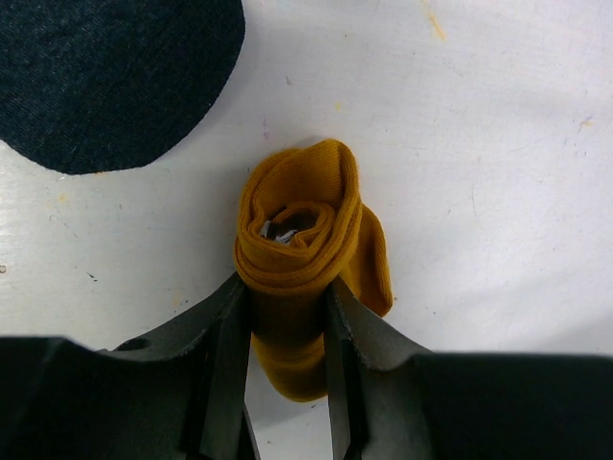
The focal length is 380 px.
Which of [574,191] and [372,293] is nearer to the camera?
[372,293]

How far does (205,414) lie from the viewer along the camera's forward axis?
78mm

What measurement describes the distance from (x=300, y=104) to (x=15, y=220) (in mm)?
102

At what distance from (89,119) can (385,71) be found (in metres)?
0.11

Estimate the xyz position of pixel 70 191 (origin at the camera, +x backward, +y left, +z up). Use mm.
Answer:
(-119, 75, 12)

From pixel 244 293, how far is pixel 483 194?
0.516 feet

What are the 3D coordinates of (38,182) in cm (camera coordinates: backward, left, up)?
(-11.4, 8.2, 1.5)

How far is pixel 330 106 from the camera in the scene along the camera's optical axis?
149mm

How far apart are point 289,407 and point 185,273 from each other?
0.355 ft

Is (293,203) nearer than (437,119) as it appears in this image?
Yes

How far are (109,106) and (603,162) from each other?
1.003ft

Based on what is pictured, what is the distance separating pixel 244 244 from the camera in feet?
0.42

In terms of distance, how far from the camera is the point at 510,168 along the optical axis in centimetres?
21.6

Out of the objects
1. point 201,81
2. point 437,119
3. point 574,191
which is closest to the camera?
point 201,81

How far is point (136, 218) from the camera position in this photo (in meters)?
0.13

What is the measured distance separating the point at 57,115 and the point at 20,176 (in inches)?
1.04

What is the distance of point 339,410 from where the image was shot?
0.289ft

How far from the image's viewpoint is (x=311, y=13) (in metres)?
0.13

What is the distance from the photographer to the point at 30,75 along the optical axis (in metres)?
0.10

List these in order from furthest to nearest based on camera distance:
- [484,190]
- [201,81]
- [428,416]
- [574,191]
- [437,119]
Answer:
[574,191]
[484,190]
[437,119]
[201,81]
[428,416]

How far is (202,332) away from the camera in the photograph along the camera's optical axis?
0.270 ft

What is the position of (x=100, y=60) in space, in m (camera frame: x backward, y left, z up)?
(-0.101, 0.056, 0.046)

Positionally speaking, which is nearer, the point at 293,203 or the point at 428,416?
the point at 428,416
